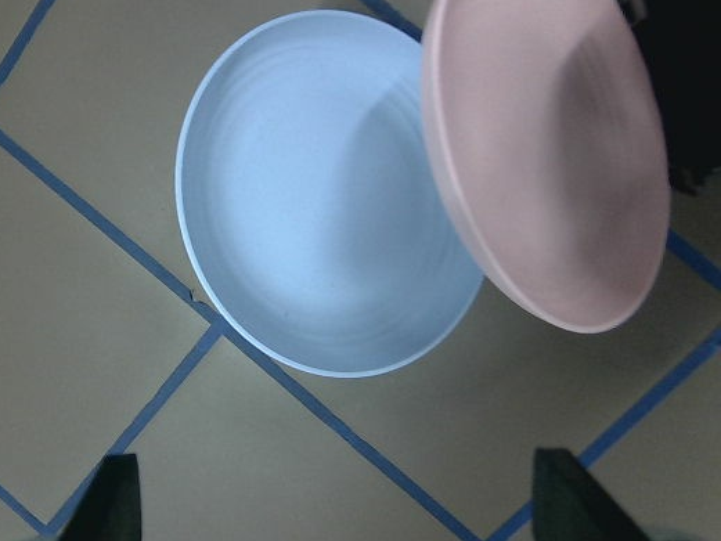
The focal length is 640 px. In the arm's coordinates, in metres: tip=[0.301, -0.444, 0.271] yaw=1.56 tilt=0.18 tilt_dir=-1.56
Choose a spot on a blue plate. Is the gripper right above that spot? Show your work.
Blue plate: at (306, 206)
Going straight down, the gripper lands at: (376, 285)
Gap right in the image ≈ -0.042 m
Gap up in the image ≈ 0.048 m
Image right, in the arm's axes = (cos(yaw), sin(yaw)) = (cos(1.56), sin(1.56)) = (0.011, 1.000)
Image up, in the arm's axes = (-sin(yaw), cos(yaw)) = (-1.000, 0.011)
Move = gap right · image right + gap up · image up = -0.042 · (0.011, 1.000) + 0.048 · (-1.000, 0.011) = (-0.048, -0.041) m
Goal = tip + move = (0.301, -0.444) + (-0.048, -0.041) = (0.253, -0.485) m
Distance to move = √((-0.048)² + (-0.041)²) = 0.063 m
Lined up (within 0.02 m)? 0.063 ≥ 0.02, so no
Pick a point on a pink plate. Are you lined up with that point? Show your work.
Pink plate: at (548, 129)
Going straight down, the gripper lands at: (376, 285)
Gap right in the image ≈ 0.093 m
Gap up in the image ≈ 0.090 m
Image right, in the arm's axes = (cos(yaw), sin(yaw)) = (cos(1.56), sin(1.56)) = (0.011, 1.000)
Image up, in the arm's axes = (-sin(yaw), cos(yaw)) = (-1.000, 0.011)
Move = gap right · image right + gap up · image up = 0.093 · (0.011, 1.000) + 0.090 · (-1.000, 0.011) = (-0.089, 0.094) m
Goal = tip + move = (0.301, -0.444) + (-0.089, 0.094) = (0.212, -0.350) m
Distance to move = √((-0.089)² + 0.094²) = 0.129 m
Lined up (within 0.02 m)? 0.129 ≥ 0.02, so no
